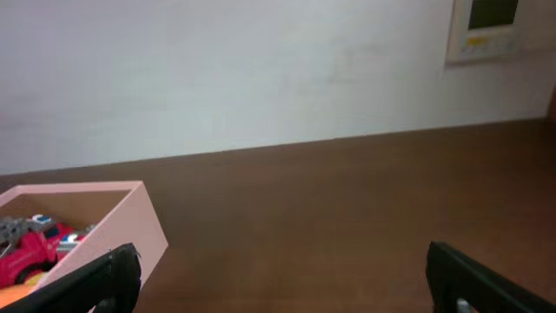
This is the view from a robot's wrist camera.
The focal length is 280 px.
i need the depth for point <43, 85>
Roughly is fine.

about 22 in

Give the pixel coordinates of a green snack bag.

This photo doesn't show any green snack bag.

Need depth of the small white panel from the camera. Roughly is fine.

about 21 in

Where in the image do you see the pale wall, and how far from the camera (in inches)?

<217, 70>, 22 in

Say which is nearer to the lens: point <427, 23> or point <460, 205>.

point <460, 205>

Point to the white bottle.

I don't see a white bottle.

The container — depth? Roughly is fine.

about 12 in

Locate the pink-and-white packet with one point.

This photo doesn't show any pink-and-white packet.

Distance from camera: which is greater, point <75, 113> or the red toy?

point <75, 113>

